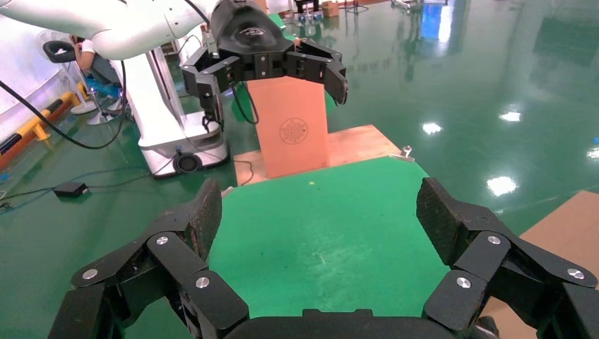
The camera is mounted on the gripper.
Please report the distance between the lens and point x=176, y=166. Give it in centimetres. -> Approximately 219.8 centimetres
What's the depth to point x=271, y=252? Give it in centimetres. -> Approximately 64.7 centimetres
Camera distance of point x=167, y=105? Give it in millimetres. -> Approximately 2062 millimetres
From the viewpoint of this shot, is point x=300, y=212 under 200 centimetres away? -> Yes
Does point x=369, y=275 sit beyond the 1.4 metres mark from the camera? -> No
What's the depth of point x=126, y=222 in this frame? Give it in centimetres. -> Approximately 189.7 centimetres
